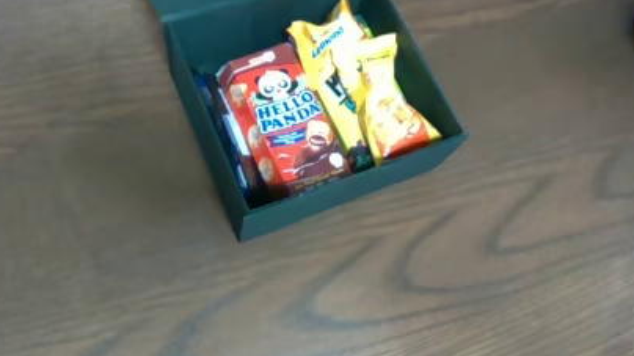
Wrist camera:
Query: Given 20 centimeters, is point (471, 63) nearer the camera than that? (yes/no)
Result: no
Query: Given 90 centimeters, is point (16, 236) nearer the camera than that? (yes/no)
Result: yes
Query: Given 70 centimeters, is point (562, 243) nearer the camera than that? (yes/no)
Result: yes
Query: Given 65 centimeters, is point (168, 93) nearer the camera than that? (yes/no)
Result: yes
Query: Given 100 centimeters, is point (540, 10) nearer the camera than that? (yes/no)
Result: yes
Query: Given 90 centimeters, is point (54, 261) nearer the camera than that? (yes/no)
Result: yes
